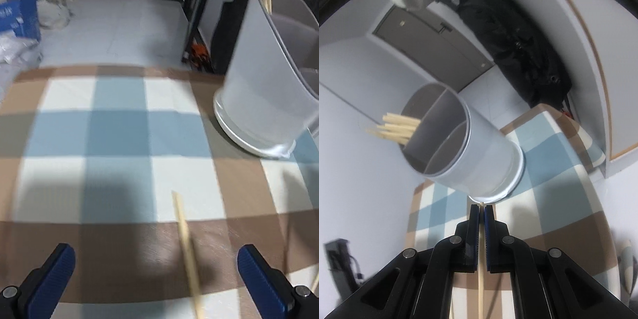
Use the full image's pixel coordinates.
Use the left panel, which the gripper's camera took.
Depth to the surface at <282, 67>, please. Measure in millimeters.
138
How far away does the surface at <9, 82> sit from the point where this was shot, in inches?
27.6
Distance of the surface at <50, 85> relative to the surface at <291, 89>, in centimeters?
26.4
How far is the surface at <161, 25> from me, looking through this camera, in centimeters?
134.4
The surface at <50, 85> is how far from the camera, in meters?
0.238
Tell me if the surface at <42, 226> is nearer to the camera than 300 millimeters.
Yep.
